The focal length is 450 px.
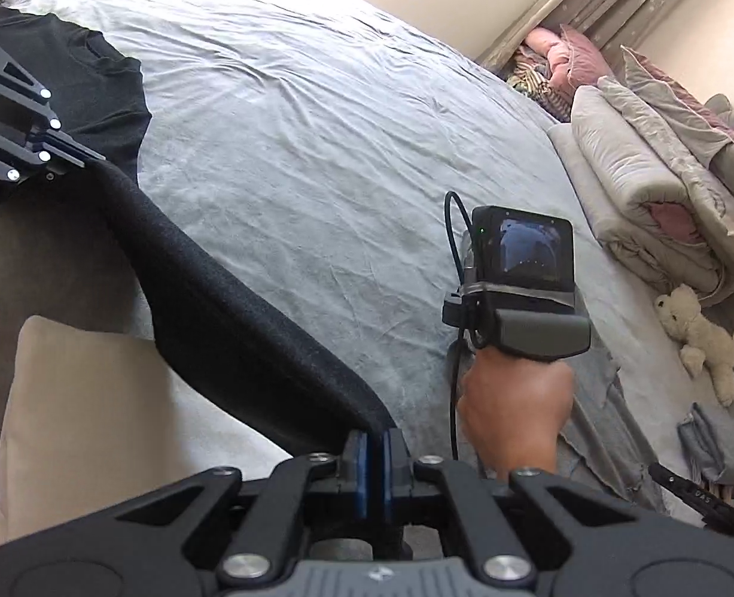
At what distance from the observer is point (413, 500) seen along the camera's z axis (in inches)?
3.38

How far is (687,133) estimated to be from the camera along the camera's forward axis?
2.873ft

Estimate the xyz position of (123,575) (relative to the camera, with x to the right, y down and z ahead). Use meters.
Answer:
(-0.035, 0.038, 0.047)

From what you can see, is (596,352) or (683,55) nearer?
(596,352)

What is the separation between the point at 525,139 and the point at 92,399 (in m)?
1.178

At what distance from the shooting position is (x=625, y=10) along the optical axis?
70.60 inches

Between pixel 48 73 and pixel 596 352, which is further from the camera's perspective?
pixel 596 352

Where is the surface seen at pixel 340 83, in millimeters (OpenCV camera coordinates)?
(-49, -395, 748)

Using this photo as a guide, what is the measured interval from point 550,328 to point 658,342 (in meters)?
0.716

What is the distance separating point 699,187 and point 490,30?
1.853 m

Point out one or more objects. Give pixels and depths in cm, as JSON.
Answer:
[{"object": "cream-coloured cushion", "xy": [73, 412], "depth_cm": 20.8}]

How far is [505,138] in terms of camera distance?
3.362 ft

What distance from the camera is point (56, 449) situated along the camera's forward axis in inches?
7.57

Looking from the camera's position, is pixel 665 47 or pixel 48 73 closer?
pixel 48 73

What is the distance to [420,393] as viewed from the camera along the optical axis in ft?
1.333

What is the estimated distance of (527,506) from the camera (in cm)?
7.3

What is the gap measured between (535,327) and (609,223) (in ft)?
2.651

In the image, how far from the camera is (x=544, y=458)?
0.817ft
